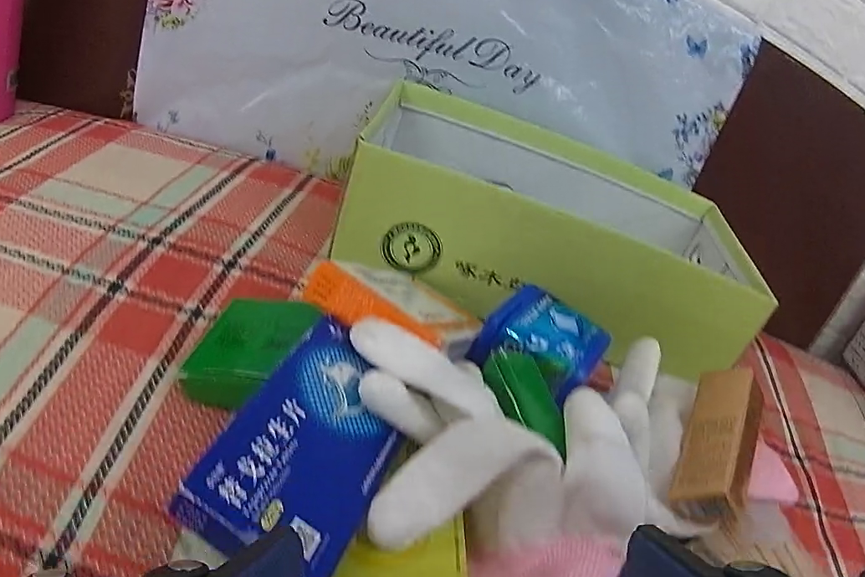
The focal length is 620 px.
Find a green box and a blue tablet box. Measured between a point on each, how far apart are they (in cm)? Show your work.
Green box: pixel (465, 195), depth: about 33.3 cm
Blue tablet box: pixel (303, 456), depth: about 20.4 cm
Gap across the image: about 13.9 cm
Depth gap = 33.3 - 20.4 = 12.9 cm
Distance = sqrt(gap across the image^2 + depth gap^2) = sqrt(13.9^2 + 12.9^2) = 19.0 cm
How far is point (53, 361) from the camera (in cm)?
24.6
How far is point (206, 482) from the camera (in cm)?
17.6
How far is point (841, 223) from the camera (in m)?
0.490
